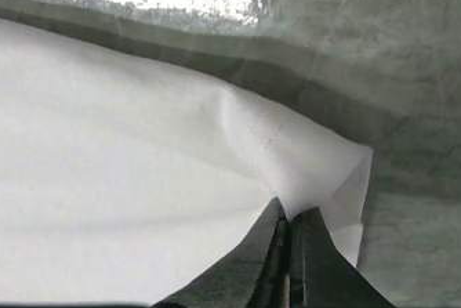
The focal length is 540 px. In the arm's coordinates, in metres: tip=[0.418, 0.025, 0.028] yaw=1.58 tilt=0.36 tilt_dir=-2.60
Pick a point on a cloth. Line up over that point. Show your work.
Cloth: at (68, 146)
Where the gripper would land: (300, 191)
Gap right in the picture: about -0.076 m
Gap up in the picture: about 0.004 m
Picture right, in the arm's axes = (cos(yaw), sin(yaw)) = (cos(1.58), sin(1.58)) = (-0.009, 1.000)
Picture up, in the arm's axes = (-sin(yaw), cos(yaw)) = (-1.000, -0.009)
Move = gap right * picture right + gap up * picture up = -0.076 * (-0.009, 1.000) + 0.004 * (-1.000, -0.009) = (-0.003, -0.076) m
Target = tip + move = (0.418, 0.025) + (-0.003, -0.076) = (0.415, -0.051) m
Length of the move = sqrt((-0.003)^2 + (-0.076)^2) = 0.076 m
Lined up already (within 0.02 m)? 0.076 >= 0.02, so no
